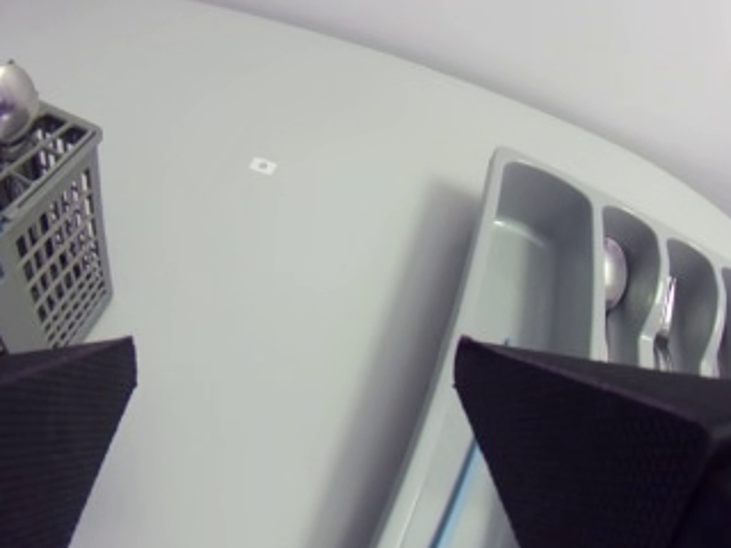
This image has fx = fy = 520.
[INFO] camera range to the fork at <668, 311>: 0.373 meters
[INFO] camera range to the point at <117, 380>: 0.088 meters
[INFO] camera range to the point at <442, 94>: 0.526 meters
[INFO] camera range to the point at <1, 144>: 0.155 meters
